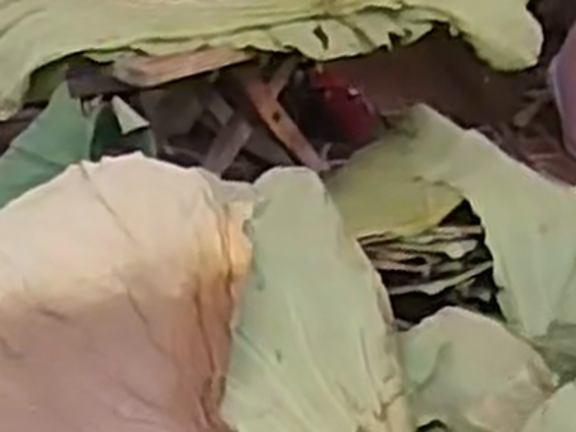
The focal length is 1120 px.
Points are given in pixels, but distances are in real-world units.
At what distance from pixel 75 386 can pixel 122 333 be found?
0.050m

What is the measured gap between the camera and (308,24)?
42.80 inches

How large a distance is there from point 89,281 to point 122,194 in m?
0.084

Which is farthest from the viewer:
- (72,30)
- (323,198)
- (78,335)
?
(72,30)

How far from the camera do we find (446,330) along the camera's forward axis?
0.833 meters

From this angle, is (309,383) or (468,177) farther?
(468,177)

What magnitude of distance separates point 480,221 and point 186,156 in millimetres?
620

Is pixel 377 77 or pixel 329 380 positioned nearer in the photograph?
pixel 329 380

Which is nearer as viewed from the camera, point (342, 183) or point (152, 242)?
point (152, 242)

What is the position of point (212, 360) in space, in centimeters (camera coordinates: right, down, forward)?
(-5.0, 9.6, 74.3)

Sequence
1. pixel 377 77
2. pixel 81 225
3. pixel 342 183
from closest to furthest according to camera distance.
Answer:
pixel 81 225
pixel 342 183
pixel 377 77

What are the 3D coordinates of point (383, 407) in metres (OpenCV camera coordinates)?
(0.064, 0.128, 0.752)

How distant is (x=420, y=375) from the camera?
80.9 centimetres

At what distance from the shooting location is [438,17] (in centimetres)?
116.8

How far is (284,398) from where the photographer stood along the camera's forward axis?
0.745m

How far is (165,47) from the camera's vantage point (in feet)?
3.264

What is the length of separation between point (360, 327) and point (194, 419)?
0.159m

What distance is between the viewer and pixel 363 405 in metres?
0.752

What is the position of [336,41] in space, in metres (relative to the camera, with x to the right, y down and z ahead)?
(0.046, -0.166, 1.095)

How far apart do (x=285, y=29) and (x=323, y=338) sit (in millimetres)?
379

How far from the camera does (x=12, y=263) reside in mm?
780

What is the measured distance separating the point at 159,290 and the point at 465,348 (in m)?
0.234

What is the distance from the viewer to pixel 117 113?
0.898 meters
